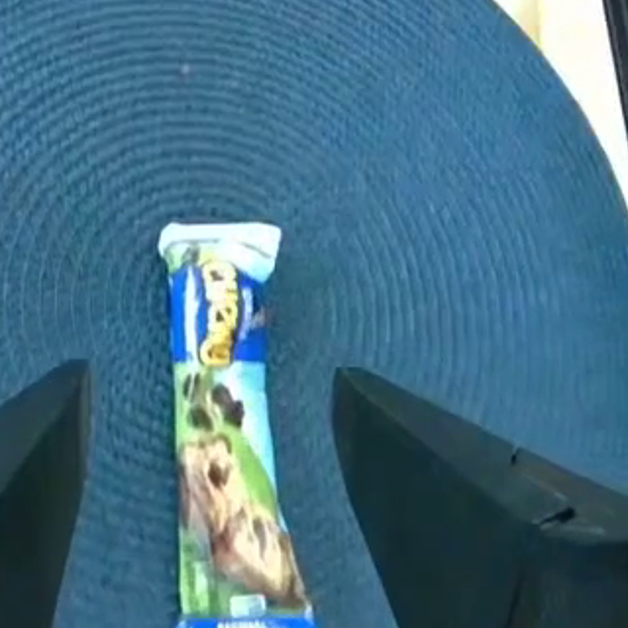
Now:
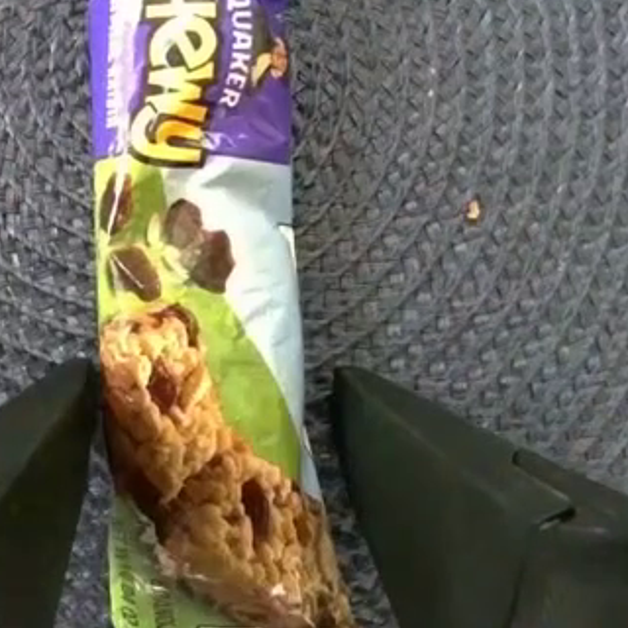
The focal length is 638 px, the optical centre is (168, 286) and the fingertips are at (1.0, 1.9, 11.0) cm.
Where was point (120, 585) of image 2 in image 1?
[186, 582]
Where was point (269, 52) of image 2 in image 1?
[259, 312]
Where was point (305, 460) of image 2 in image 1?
[279, 514]
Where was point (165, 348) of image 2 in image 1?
[216, 454]
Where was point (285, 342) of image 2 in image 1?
[269, 454]
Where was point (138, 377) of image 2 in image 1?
[203, 469]
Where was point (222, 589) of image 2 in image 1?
[242, 574]
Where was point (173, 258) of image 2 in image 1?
[218, 411]
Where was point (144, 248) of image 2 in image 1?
[204, 405]
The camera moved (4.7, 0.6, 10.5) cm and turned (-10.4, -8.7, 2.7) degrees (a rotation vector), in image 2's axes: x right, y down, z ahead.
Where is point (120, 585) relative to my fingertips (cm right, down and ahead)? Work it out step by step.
In image 1: (186, 582)
Lens distortion: small
With the camera's turn undone = (186, 582) rotated by (10.4, 8.7, -2.7) degrees = (291, 451)
Disparity in x = 291 - 120 = 171 px
Pixels from centre = 291 - 168 = 123 px
Depth = (focal length × move right - pixels from centre × move ahead) / disparity = (638 × 4.7 - 123 × 10.5) / 171 = (2998.6 - 1291.5) / 171 = 1707.1 / 171 = 10.0 cm
Right of the camera = (x - centre x) × depth / focal length = (120 - 168) × 10.0 / 638 = -0.8 cm
Down from the camera = (y - centre y) × depth / focal length = (585 - 286) × 10.0 / 638 = 4.7 cm
Offset = (right, down, depth) - fingertips = (-0.8, 4.7, 10.0) - (1.0, 1.9, 11.0) = (-1.8, 2.8, -1.0) cm
Between the fingers? no
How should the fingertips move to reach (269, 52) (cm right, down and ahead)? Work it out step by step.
In image 1: (259, 312)
Lens distortion: small
With the camera's turn undone = (259, 312) rotated by (10.4, 8.7, -2.7) degrees = (361, 187)
Disparity in y = 187 - 52 = 135 px
Pixels from centre = 187 - 286 = -99 px
Depth = (focal length × move down - pixels from centre × move ahead) / disparity = (638 × 0.6 - (-99) × 10.5) / 135 = (382.8 - (-1039.5)) / 135 = 1422.3 / 135 = 10.5 cm
Right of the camera = (x - centre x) × depth / focal length = (269 - 168) × 10.5 / 638 = 1.7 cm
Down from the camera = (y - centre y) × depth / focal length = (52 - 286) × 10.5 / 638 = -3.9 cm
Offset = (right, down, depth) - fingertips = (1.7, -3.9, 10.5) - (1.0, 1.9, 11.0) = (0.7, -5.8, -0.5) cm
Between the fingers? no
